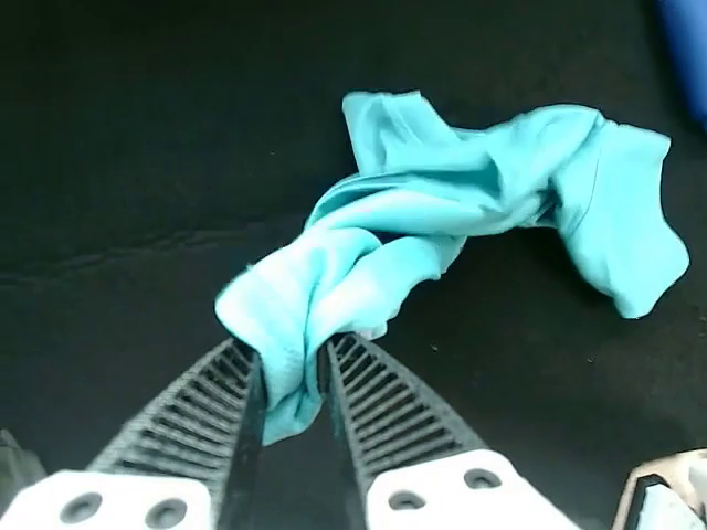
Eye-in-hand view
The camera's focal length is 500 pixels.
Is it more than 0.63 m from the camera to the point at <63, 160>? Yes or no?
=> No
If I'm looking through this camera, how far away is the table @ <133, 166>? (Unit: meters)
=> 0.344 m
Is it the point at <276, 337> or the point at <625, 409> that's farther from the camera?
=> The point at <625, 409>
Work out how far the point at <59, 430> is from the camera's viewpoint. (Unit: meters)
=> 0.308 m
Checking: how far is the point at <393, 89> from my camera right now? (Unit: meters)
=> 0.341 m
What is the depth value of the point at <430, 512>? (Unit: meters)
=> 0.072 m
the depth at the point at <81, 307>? (Unit: meters)
=> 0.327 m
Calculate the distance from the point at <59, 430> to the table @ <133, 166>. (Unit: meters)
=> 0.174 m
